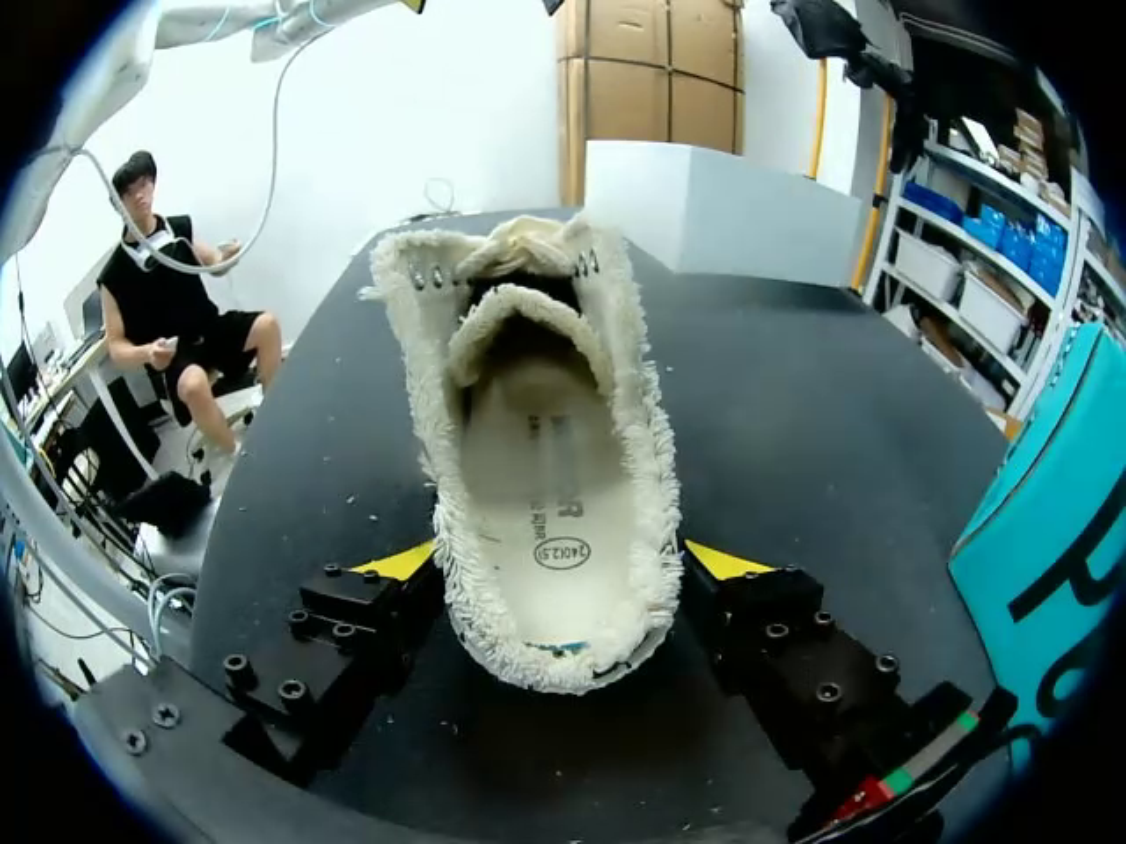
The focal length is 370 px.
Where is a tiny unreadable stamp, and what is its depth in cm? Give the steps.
Pixel: (563, 551)
Endpoints: (533, 553), (590, 553)
Size in pixels = 590 - 533 = 57 px
Actual size ≈ 1.7 cm
Distance = focal length × actual size / size in pixels = 370 × 1.7 / 57 = 11.0 cm
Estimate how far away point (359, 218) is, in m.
1.221
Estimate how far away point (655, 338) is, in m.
0.257
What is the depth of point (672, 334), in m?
0.260
